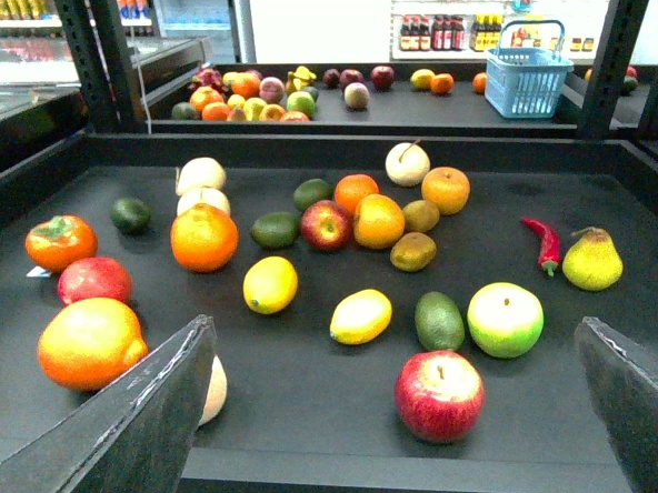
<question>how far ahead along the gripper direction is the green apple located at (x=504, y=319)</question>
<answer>0.314 m.</answer>
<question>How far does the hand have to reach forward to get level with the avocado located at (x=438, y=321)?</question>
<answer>0.327 m.</answer>
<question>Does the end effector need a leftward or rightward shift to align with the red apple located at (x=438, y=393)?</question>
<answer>Right.</answer>
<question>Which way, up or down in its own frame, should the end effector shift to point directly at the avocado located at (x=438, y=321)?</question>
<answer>Down.</answer>
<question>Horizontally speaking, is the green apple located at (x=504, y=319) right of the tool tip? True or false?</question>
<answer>True.</answer>
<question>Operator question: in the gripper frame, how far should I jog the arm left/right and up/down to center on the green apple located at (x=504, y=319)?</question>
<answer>Right 0.161 m, down 0.268 m.</answer>
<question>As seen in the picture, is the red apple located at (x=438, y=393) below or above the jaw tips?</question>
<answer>Below.</answer>
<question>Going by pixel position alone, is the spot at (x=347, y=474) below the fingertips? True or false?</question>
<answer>True.</answer>
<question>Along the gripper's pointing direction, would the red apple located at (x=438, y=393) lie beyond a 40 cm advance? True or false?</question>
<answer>False.</answer>
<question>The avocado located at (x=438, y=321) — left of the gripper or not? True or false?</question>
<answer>False.</answer>
